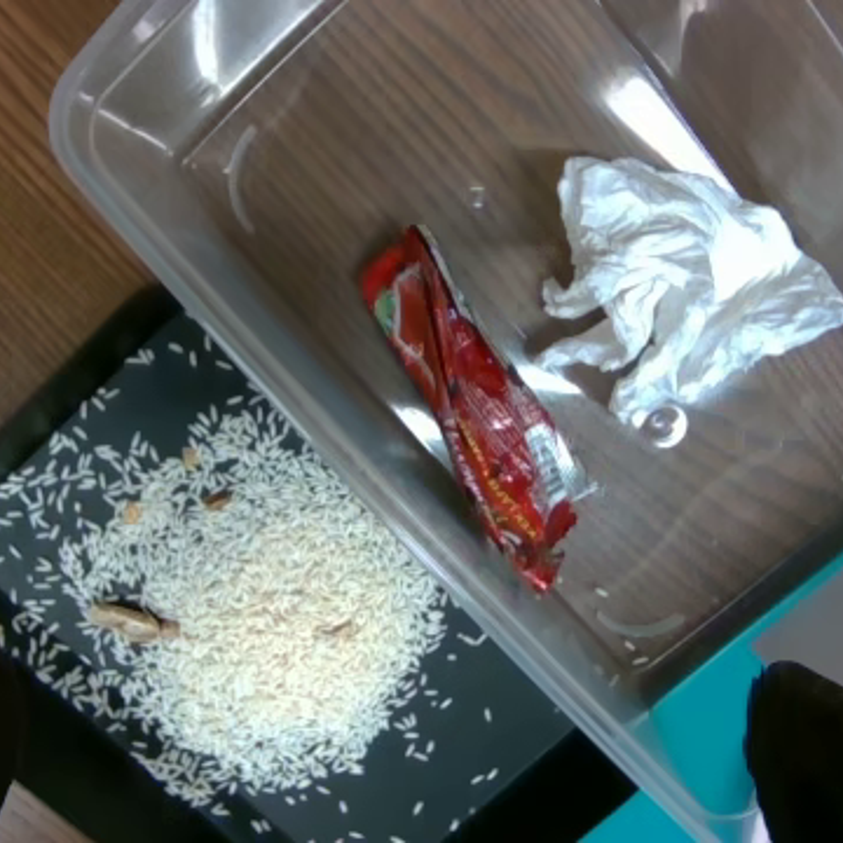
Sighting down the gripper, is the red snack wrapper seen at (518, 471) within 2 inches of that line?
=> No
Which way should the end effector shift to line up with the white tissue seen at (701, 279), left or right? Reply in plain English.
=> To line up with the white tissue seen at (701, 279), the gripper must shift right.
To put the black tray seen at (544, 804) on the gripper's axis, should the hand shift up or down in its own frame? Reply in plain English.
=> For pointing at the black tray seen at (544, 804), the required vertical shift in the tool frame is down.
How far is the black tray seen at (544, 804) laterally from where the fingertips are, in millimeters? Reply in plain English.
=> With respect to the gripper tips, the lateral displacement of the black tray seen at (544, 804) is 67 millimeters to the right.
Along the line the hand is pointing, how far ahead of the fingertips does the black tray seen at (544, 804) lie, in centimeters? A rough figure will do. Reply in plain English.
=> Measured along the approach axis, the fingertips are short of the black tray seen at (544, 804) by 15 centimeters.
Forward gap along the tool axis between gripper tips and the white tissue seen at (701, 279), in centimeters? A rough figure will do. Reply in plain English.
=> The approach-axis offset between the TCP and the white tissue seen at (701, 279) is 17 centimeters.
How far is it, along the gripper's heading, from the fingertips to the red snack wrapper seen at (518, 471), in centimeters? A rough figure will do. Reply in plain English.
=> The fingertips would draw level with the red snack wrapper seen at (518, 471) after a forward move of 18 centimeters.
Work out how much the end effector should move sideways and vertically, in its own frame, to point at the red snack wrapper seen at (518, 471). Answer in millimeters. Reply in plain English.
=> To center the red snack wrapper seen at (518, 471) on the tool axis, the gripper moves 48 millimeters to the right and 69 millimeters down.
